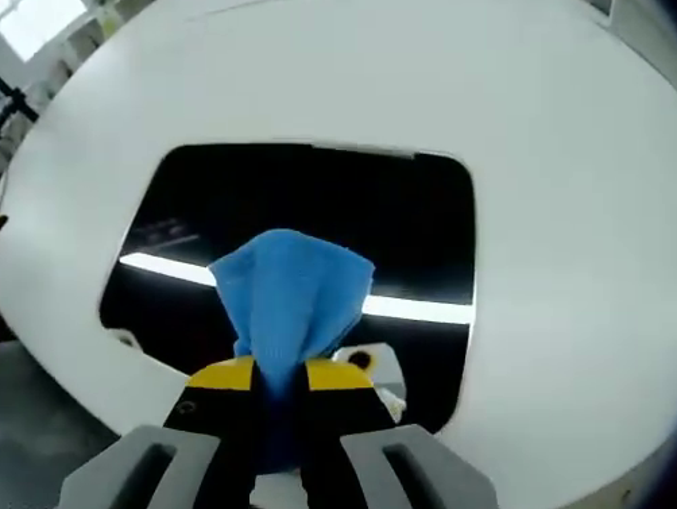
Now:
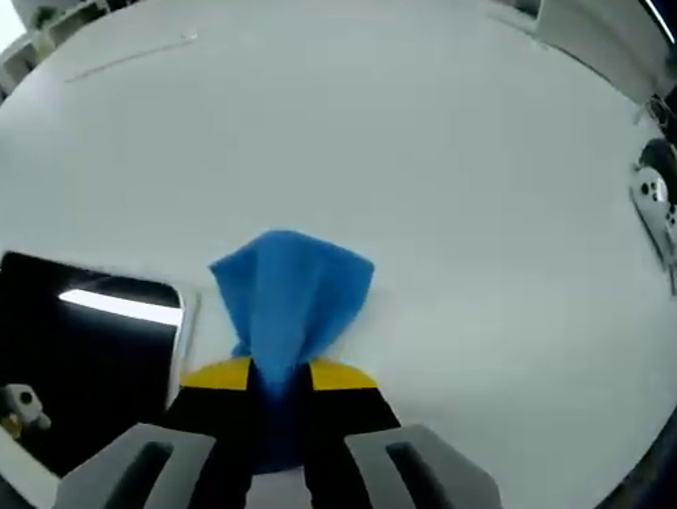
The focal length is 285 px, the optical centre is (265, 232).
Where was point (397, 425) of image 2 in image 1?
on the gripper
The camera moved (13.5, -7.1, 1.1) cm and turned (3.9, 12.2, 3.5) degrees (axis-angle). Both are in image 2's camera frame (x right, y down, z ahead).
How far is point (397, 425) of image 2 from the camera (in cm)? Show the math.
Match in image 1: it moves with the camera, so can't triangulate
Estimated depth ≈ 5.9 cm
